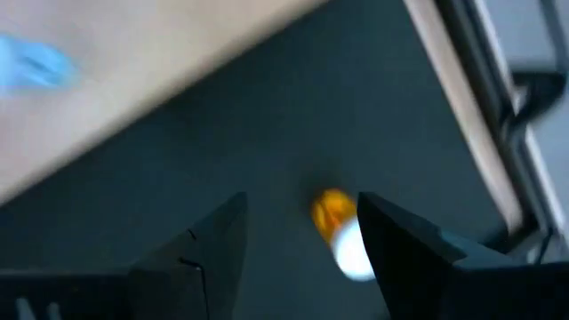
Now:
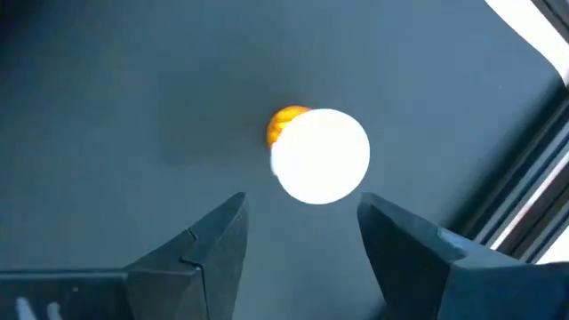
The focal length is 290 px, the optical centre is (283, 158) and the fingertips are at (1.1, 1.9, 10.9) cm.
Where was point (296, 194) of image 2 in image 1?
[349, 274]
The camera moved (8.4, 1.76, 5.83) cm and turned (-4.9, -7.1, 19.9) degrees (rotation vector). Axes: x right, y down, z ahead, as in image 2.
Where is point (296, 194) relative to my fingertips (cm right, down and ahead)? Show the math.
Match in image 1: (349, 274)
Lens distortion: small
With the camera's turn undone = (349, 274) rotated by (4.9, 7.1, -19.9) degrees = (418, 215)
Shift in x = 418 - 296 = 122 px
Pixels from centre = 418 - 283 = 135 px
Depth = (focal length * move right - pixels from centre * move ahead) / shift = (290 * 8.4 - 135 * 5.83) / 122 = (2436 - 787.05) / 122 = 1648.95 / 122 = 13.5 cm
Right of the camera = (x - centre x) * depth / focal length = (296 - 283) * 13.5 / 290 = 0.6 cm
Down from the camera = (y - centre y) * depth / focal length = (194 - 158) * 13.5 / 290 = 1.7 cm
Offset = (right, down, depth) - fingertips = (0.6, 1.7, 13.5) - (1.1, 1.9, 10.9) = (-0.5, -0.2, 2.6) cm
Would closing now pinch that exact spot? no
